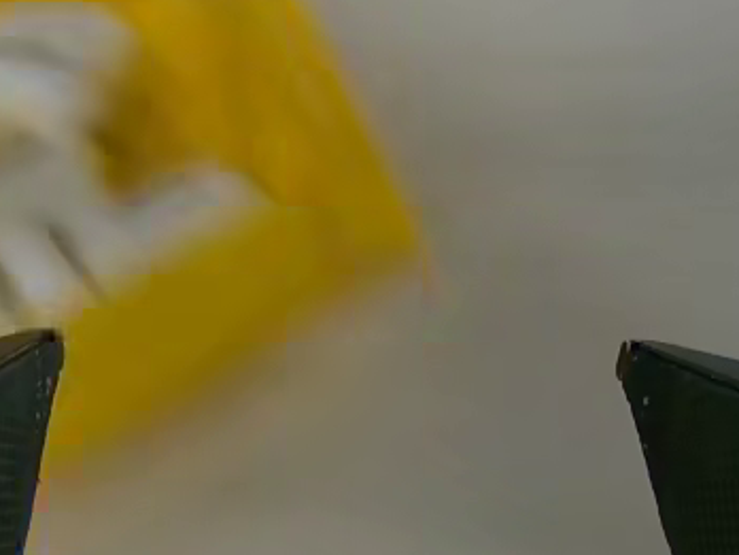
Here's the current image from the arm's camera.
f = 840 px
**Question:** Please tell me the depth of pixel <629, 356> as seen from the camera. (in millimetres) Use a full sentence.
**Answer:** Seen from the camera, pixel <629, 356> lies at a depth of 102 millimetres.

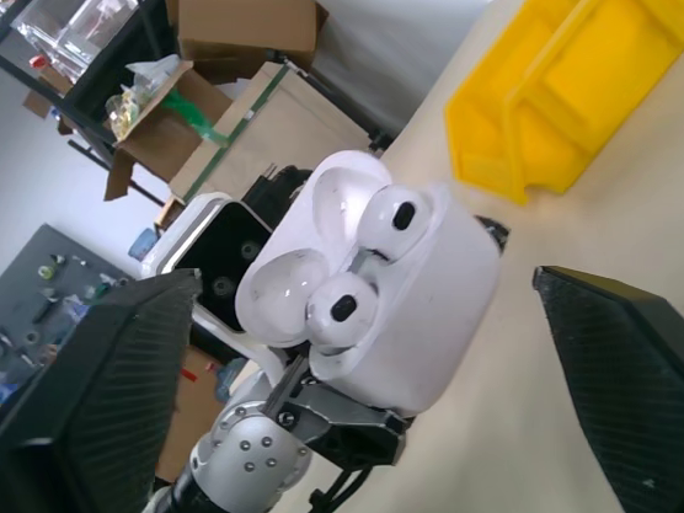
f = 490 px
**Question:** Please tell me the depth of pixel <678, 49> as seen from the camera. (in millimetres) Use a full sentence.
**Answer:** Seen from the camera, pixel <678, 49> lies at a depth of 315 millimetres.

